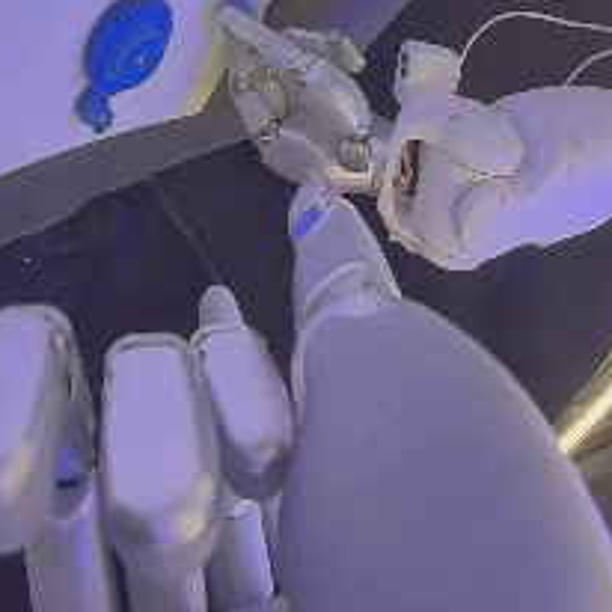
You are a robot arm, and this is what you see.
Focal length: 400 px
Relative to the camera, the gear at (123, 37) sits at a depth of 20.5 centimeters.
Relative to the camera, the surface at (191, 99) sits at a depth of 37.2 centimeters.
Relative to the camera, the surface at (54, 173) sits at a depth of 27.1 centimeters.
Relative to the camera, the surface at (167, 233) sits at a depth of 97.5 centimeters.
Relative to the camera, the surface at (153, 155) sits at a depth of 39.8 centimeters.
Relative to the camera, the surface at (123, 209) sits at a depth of 90.5 centimeters.
